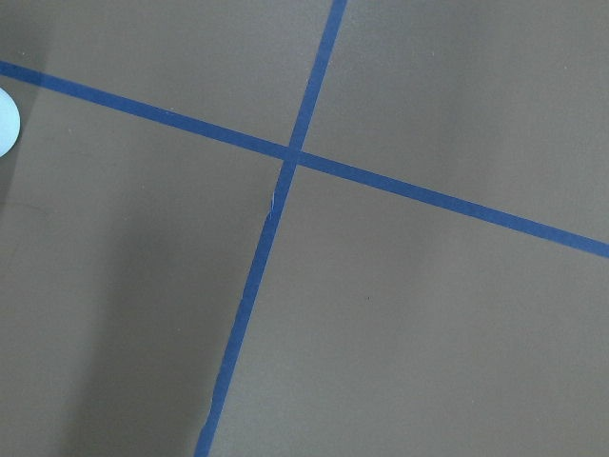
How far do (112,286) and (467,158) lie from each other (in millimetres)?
280

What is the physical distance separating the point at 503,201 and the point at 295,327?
184 millimetres

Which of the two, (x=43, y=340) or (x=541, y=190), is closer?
(x=43, y=340)

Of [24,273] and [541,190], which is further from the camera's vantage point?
[541,190]

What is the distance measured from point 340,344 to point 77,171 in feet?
0.753

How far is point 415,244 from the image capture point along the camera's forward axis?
32.9cm

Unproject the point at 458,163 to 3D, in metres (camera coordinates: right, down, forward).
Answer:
(0.116, -0.048, 0.333)

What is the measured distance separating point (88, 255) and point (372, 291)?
20.9cm

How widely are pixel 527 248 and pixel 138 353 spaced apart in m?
0.300

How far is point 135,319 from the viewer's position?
0.318 m

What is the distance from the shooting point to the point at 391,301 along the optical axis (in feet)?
1.073

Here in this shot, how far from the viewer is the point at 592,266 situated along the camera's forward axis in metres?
0.335

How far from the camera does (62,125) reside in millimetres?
320

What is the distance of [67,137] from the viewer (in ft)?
1.048

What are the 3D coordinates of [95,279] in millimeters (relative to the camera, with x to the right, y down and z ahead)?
(-151, 38, 317)

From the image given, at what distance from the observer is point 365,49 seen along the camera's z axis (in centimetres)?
33.2

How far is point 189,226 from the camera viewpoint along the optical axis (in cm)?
32.1

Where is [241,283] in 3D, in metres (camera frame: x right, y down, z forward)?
(-0.047, 0.041, 0.322)

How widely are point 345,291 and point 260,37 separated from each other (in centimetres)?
20.0

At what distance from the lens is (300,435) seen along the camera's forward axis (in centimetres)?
32.1
